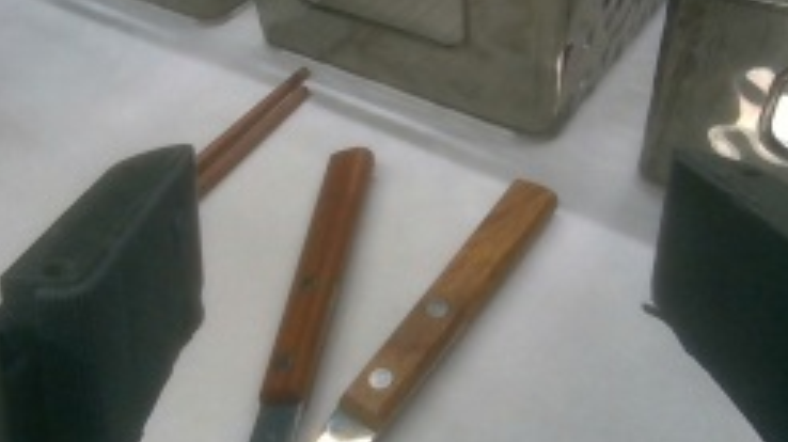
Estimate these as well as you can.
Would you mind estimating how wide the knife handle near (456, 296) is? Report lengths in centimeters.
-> 1.5 cm
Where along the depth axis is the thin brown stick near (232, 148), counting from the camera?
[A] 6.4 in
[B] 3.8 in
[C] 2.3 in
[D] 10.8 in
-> D
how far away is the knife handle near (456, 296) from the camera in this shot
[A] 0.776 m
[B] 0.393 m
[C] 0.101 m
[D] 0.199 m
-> D
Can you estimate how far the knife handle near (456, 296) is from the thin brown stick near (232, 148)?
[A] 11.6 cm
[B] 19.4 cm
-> A
